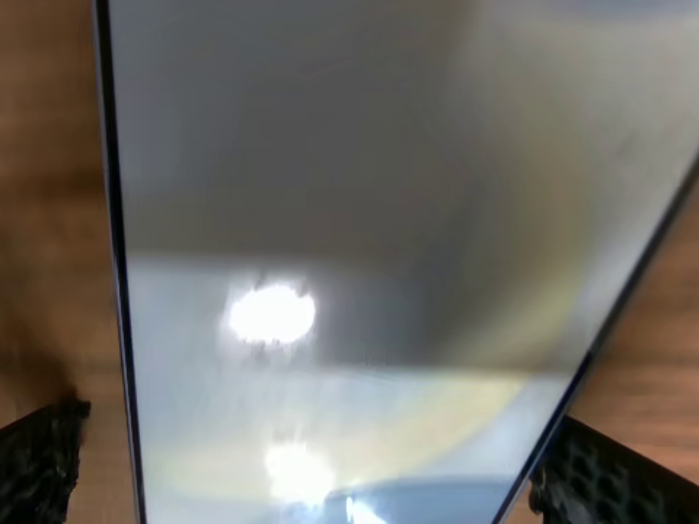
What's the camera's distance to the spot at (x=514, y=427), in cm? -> roughly 9.8 cm
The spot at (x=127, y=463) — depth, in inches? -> roughly 3.9 in
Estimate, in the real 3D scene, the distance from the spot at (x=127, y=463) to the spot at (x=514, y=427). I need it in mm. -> roughly 82 mm
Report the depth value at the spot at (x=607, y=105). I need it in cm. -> roughly 6.7 cm
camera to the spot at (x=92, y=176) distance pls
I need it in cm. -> roughly 6.7 cm
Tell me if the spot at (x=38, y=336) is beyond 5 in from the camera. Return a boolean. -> false
